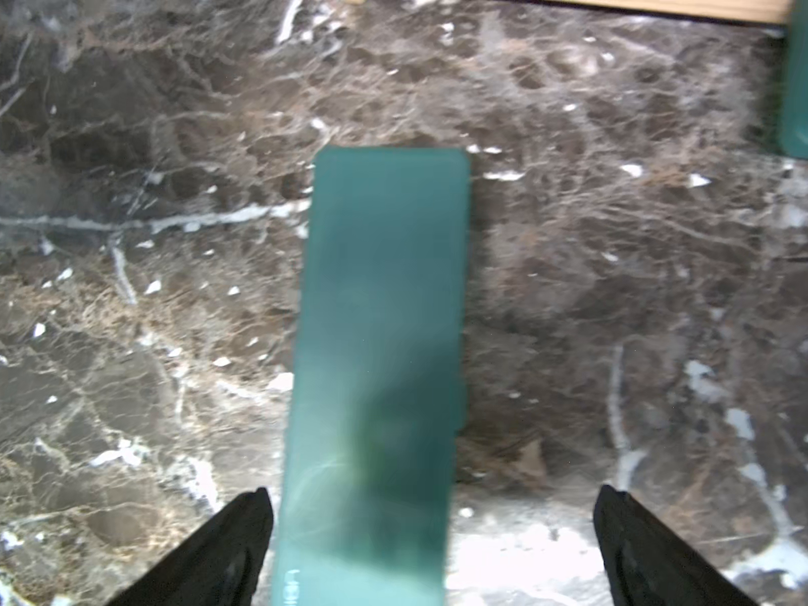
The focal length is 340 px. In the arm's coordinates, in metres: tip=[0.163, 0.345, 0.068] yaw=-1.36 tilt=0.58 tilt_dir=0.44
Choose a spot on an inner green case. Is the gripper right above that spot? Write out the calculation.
Inner green case: pixel (377, 394)
Going straight down, the gripper lands at: (444, 458)
Offset right in the picture ≈ -0.027 m
Offset up in the picture ≈ 0.022 m
Picture right, in the arm's axes = (cos(yaw), sin(yaw)) = (cos(-1.36), sin(-1.36)) = (0.209, -0.978)
Picture up, in the arm's axes = (-sin(yaw), cos(yaw)) = (0.978, 0.209)
Move = offset right × picture right + offset up × picture up = -0.027 × (0.209, -0.978) + 0.022 × (0.978, 0.209) = (0.016, 0.031) m
Target = tip + move = (0.163, 0.345) + (0.016, 0.031) = (0.179, 0.376) m
Length of the move = √(0.016² + 0.031²) = 0.035 m
Lined up (within 0.02 m)? 0.035 ≥ 0.02, so no
